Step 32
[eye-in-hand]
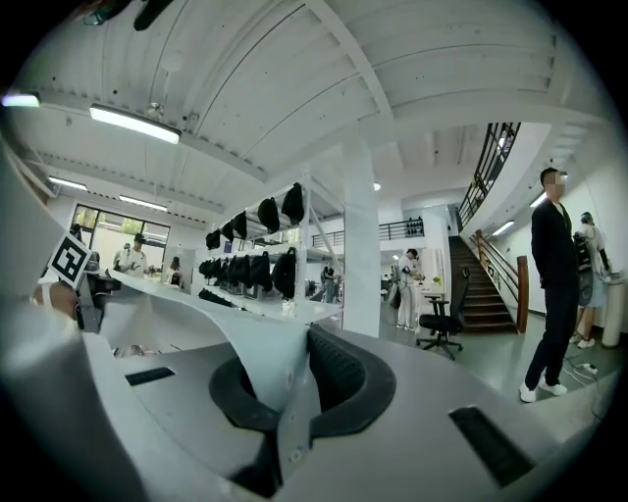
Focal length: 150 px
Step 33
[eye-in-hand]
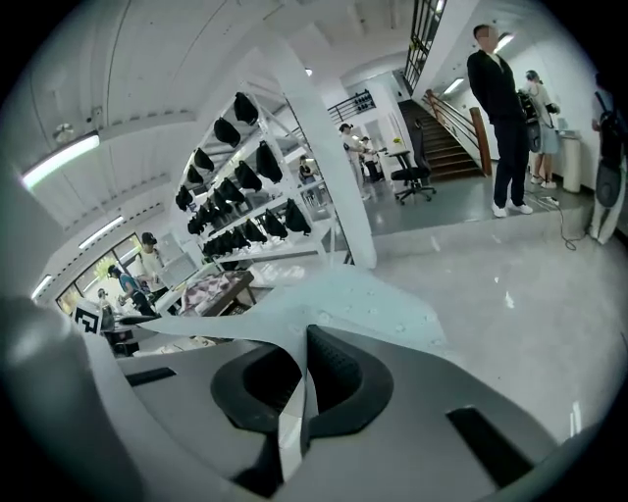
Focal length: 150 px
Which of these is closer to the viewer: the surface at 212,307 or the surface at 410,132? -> the surface at 212,307
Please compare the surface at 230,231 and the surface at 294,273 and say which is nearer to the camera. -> the surface at 230,231
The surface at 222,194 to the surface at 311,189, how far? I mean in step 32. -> 2.73 metres
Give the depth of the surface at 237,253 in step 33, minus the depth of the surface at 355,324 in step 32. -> 0.80 metres
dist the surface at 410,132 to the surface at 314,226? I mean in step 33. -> 2.68 metres
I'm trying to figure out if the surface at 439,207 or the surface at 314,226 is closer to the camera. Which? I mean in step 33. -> the surface at 314,226
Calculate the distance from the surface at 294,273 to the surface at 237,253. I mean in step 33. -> 0.77 metres
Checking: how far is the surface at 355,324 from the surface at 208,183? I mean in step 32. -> 3.20 metres
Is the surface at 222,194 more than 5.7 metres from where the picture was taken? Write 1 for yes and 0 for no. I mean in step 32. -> 0
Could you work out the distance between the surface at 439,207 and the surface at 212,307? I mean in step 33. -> 2.41 metres
